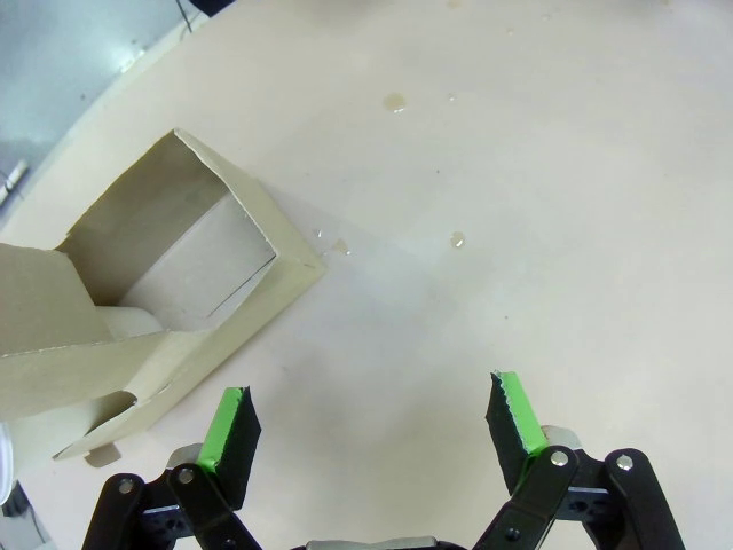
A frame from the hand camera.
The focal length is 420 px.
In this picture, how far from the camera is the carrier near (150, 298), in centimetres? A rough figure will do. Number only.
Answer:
26
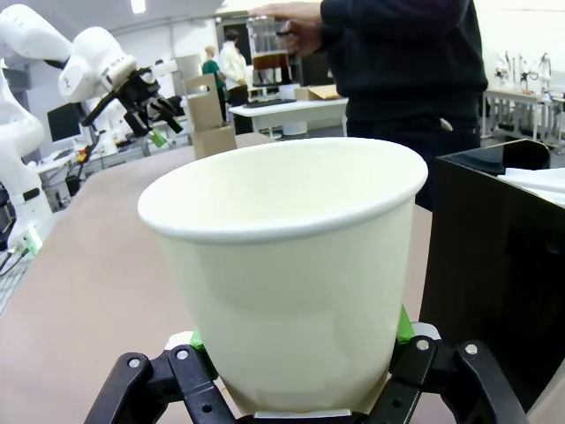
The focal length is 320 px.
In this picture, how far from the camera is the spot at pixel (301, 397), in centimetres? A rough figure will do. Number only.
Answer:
9
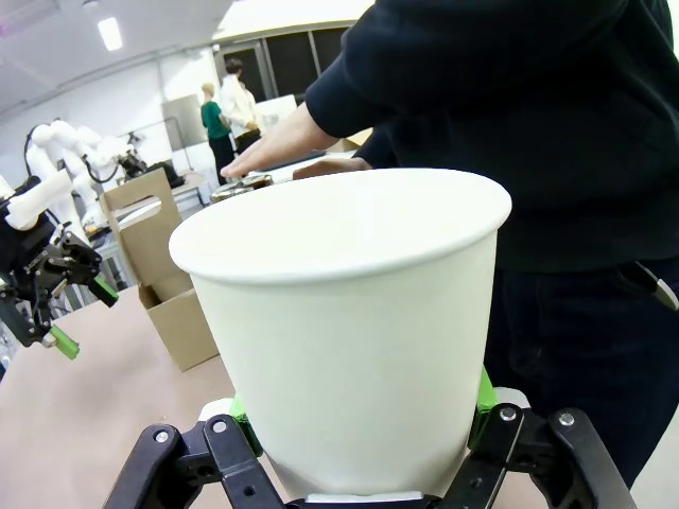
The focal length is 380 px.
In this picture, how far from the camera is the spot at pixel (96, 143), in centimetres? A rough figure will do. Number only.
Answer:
183
